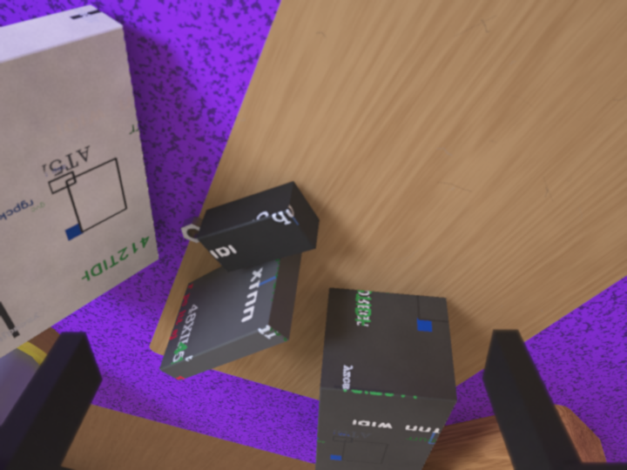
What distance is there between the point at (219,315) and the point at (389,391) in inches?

4

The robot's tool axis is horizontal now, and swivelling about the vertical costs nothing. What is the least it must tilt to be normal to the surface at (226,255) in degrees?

90

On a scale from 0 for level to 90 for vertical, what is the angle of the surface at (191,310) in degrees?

90

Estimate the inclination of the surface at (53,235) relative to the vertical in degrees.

36

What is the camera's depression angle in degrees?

43

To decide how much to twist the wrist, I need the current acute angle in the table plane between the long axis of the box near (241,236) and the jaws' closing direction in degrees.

25

